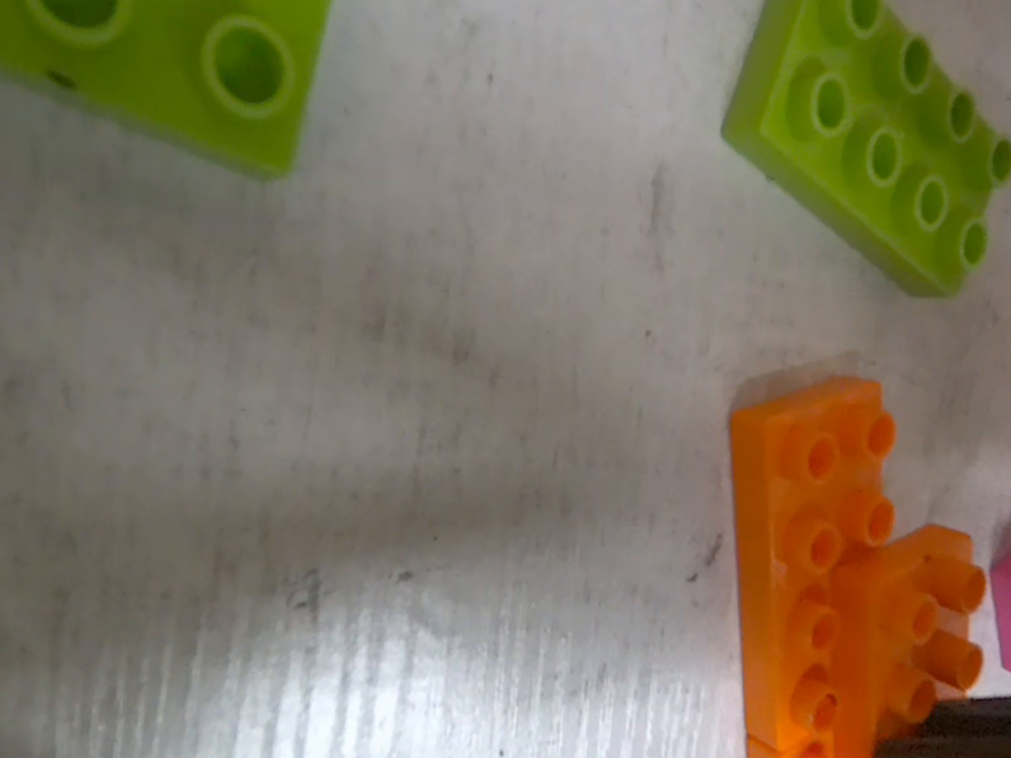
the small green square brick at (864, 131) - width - 3.3 cm
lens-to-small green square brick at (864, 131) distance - 14.1 cm
